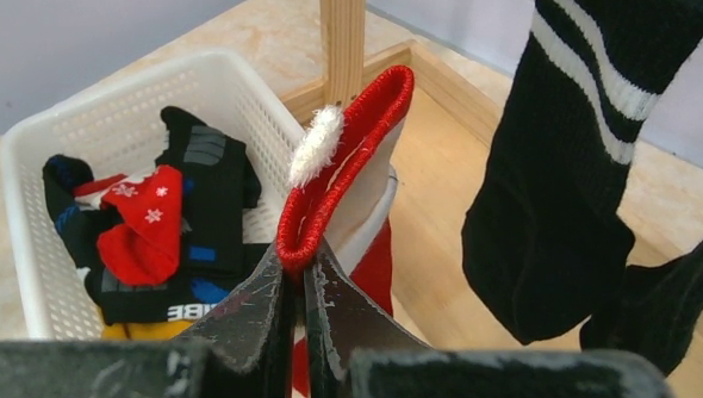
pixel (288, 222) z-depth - 12 cm
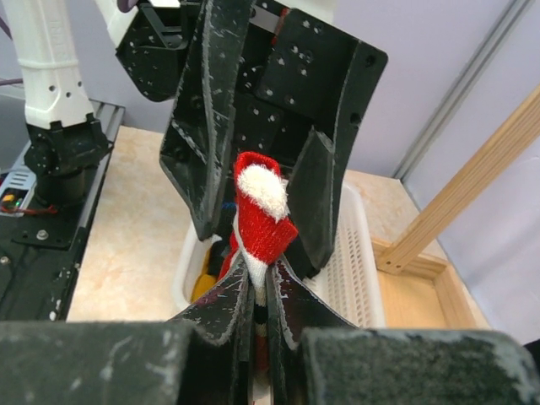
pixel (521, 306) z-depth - 65 cm
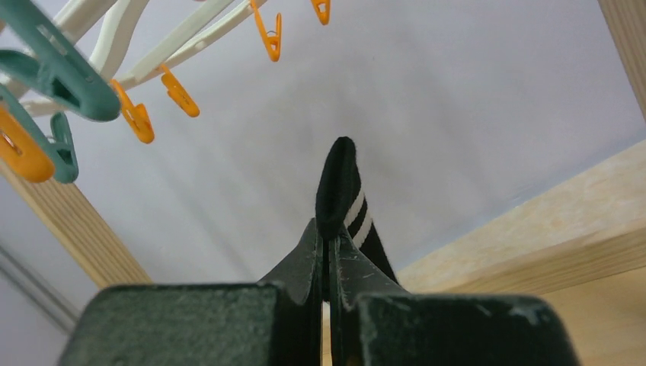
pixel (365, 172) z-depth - 56 cm
